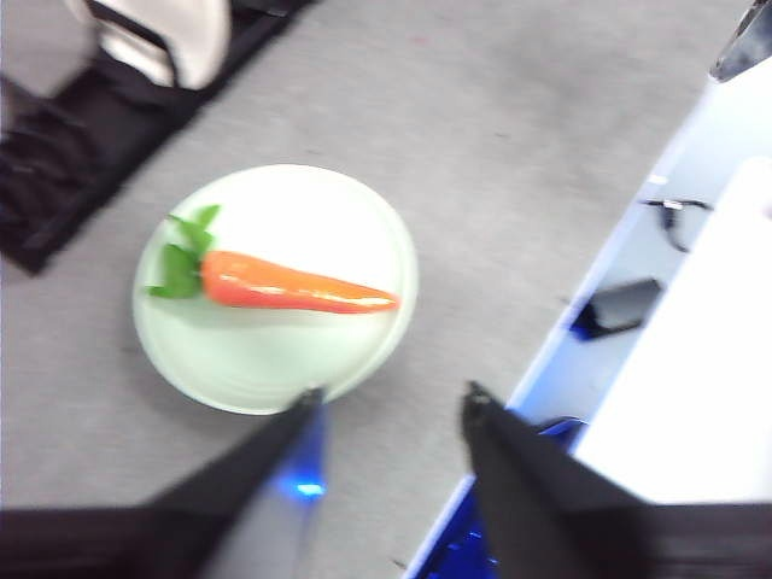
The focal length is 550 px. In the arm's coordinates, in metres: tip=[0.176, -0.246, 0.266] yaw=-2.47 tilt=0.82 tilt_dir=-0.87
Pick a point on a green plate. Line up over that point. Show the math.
Green plate: at (261, 361)
Spot straight below the gripper: (408, 503)
Offset right in the picture ≈ -0.107 m
Offset up in the picture ≈ 0.099 m
Picture right, in the arm's axes = (cos(yaw), sin(yaw)) = (cos(-2.47), sin(-2.47)) = (-0.783, -0.622)
Picture up, in the arm's axes = (-sin(yaw), cos(yaw)) = (0.622, -0.783)
Move = offset right * picture right + offset up * picture up = -0.107 * (-0.783, -0.622) + 0.099 * (0.622, -0.783) = (0.145, -0.011) m
Goal = tip + move = (0.176, -0.246) + (0.145, -0.011) = (0.321, -0.257) m
Distance to move = sqrt(0.145^2 + (-0.011)^2) = 0.145 m
Lined up before the move (within 0.02 m)? 0.145 >= 0.02, so no
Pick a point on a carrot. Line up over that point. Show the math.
Carrot: at (297, 284)
Spot straight below the gripper: (408, 503)
Offset right in the picture ≈ -0.079 m
Offset up in the picture ≈ 0.150 m
Picture right, in the arm's axes = (cos(yaw), sin(yaw)) = (cos(-2.47), sin(-2.47)) = (-0.783, -0.622)
Picture up, in the arm's axes = (-sin(yaw), cos(yaw)) = (0.622, -0.783)
Move = offset right * picture right + offset up * picture up = -0.079 * (-0.783, -0.622) + 0.150 * (0.622, -0.783) = (0.155, -0.068) m
Goal = tip + move = (0.176, -0.246) + (0.155, -0.068) = (0.331, -0.314) m
Distance to move = sqrt(0.155^2 + (-0.068)^2) = 0.169 m
Lined up before the move (within 0.02 m)? 0.169 >= 0.02, so no
